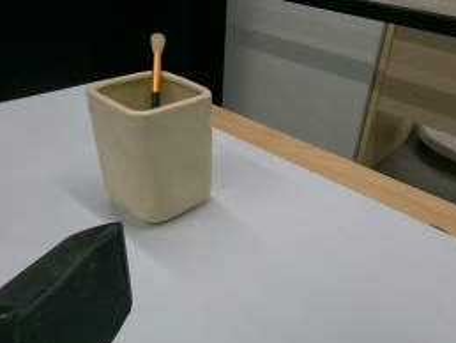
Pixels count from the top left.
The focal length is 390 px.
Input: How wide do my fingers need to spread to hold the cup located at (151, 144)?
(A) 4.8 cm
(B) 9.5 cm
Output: B
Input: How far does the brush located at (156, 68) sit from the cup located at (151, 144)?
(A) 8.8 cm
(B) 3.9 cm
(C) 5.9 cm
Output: A
